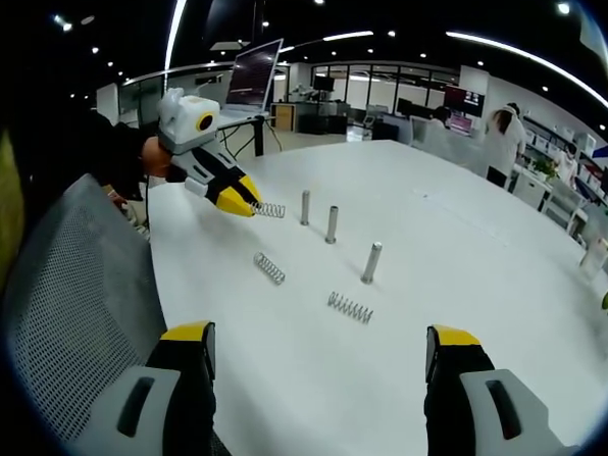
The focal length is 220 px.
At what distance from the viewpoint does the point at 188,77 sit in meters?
4.314

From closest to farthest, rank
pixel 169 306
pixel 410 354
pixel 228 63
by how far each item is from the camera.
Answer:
1. pixel 410 354
2. pixel 169 306
3. pixel 228 63

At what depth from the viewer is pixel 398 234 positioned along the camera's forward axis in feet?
1.161

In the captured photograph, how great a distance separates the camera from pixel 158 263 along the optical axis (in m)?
0.274

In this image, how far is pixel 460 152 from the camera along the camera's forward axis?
0.982 meters

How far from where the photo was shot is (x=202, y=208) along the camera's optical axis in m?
0.406

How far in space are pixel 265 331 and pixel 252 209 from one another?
0.488 ft

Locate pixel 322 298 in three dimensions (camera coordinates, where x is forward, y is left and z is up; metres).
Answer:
(0.243, -0.022, -0.082)

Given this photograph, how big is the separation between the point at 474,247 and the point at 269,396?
1.382ft

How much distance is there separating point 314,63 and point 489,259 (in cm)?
658.4

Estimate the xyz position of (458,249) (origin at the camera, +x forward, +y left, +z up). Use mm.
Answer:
(320, -280, -37)

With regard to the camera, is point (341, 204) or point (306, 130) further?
point (306, 130)

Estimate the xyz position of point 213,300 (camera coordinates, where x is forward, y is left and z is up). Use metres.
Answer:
(0.232, 0.109, -0.085)

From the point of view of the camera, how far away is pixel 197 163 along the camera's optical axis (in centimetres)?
25.1

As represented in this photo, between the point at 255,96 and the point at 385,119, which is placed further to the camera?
the point at 385,119

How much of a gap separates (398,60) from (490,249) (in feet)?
20.426

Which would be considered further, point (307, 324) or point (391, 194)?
point (391, 194)

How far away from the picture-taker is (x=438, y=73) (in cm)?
374.3

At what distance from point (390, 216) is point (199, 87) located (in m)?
6.476

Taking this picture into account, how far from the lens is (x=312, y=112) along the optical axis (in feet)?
15.058

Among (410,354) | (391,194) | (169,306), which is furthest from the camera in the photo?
(391,194)

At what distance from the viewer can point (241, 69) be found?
62.6cm

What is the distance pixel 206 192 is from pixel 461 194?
26.66 inches
